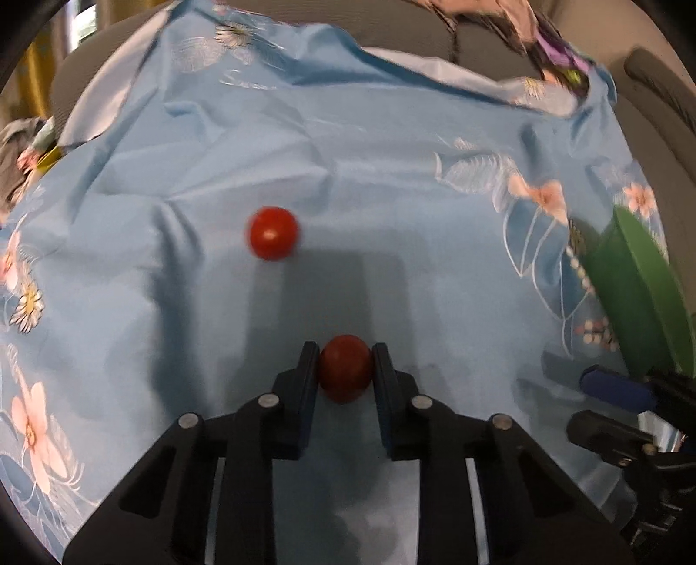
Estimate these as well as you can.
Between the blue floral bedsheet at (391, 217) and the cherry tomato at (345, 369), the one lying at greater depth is the blue floral bedsheet.
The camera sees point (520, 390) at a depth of 131 mm.
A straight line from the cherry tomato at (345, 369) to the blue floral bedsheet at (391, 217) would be 114 mm long.
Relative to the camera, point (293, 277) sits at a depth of 151 mm.
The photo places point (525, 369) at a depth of 139 mm.
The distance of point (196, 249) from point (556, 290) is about 260 mm.
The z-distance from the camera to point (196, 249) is 144 mm.
